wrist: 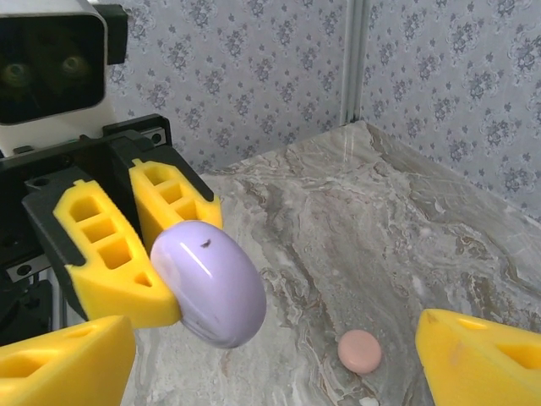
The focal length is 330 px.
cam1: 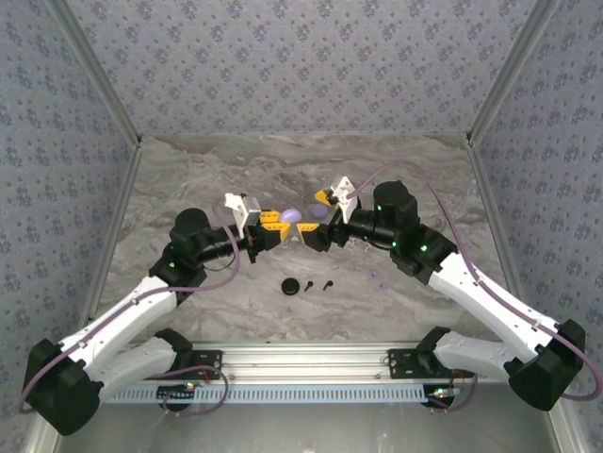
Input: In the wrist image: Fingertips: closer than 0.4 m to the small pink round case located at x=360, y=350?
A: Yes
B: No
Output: A
